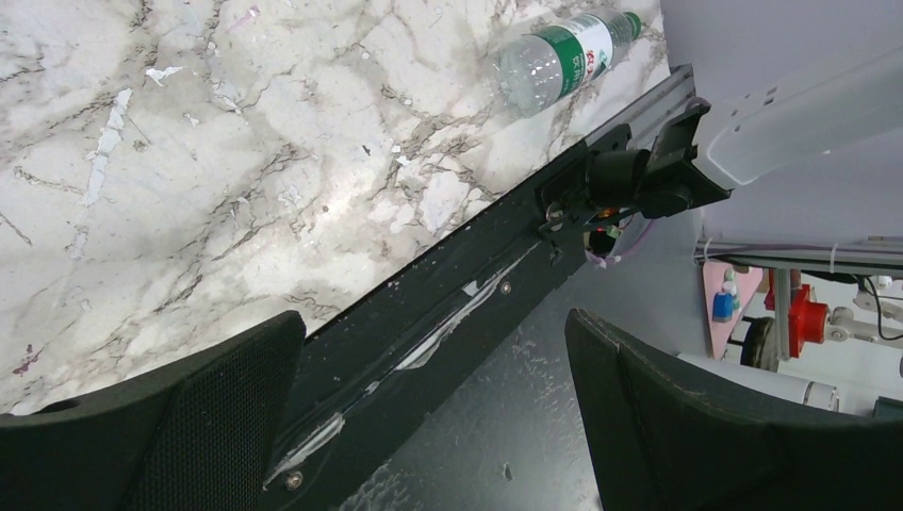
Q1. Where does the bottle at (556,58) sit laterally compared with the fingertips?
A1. 9.1 cm to the right, more or less.

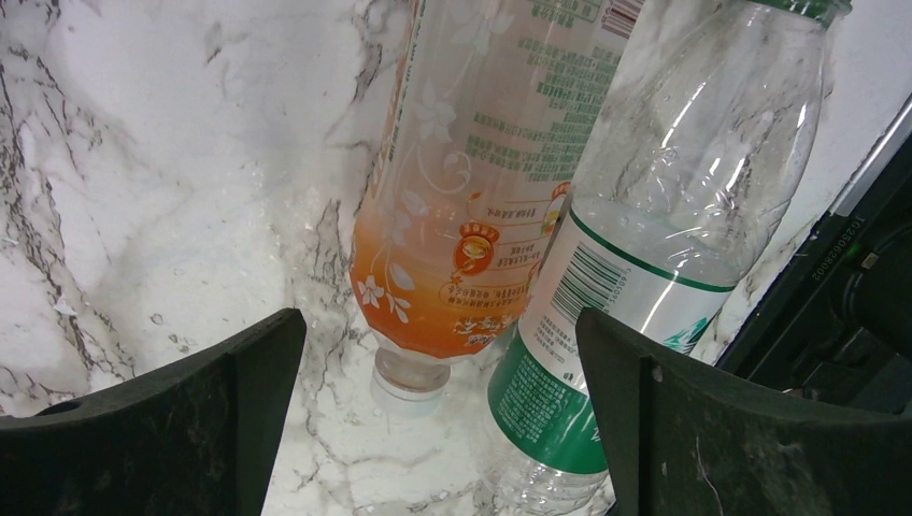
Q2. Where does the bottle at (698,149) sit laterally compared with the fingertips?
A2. 10.5 cm to the right, more or less.

